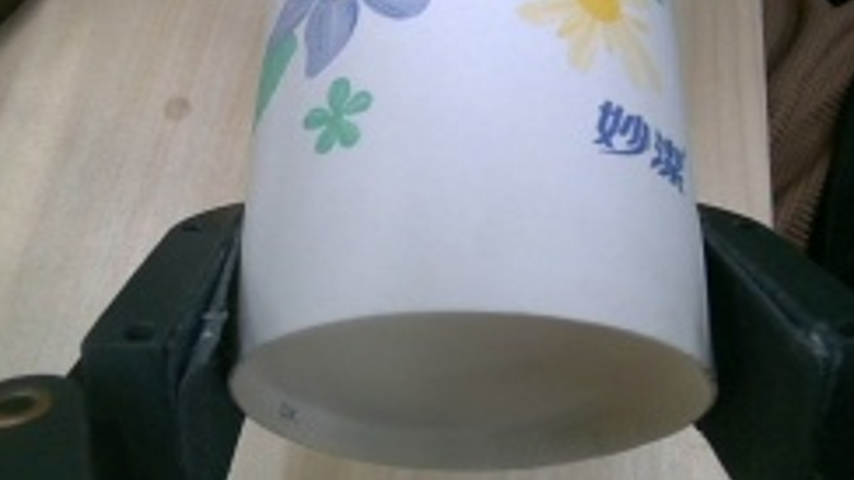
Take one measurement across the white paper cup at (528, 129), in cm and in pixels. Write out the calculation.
Real span ~ 4.3 cm
Edge pixels: (257, 129), (684, 129)
Span in pixels = 684 - 257 = 427 px
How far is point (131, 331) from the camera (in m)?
0.067
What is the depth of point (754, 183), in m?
0.196
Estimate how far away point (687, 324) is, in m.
0.069
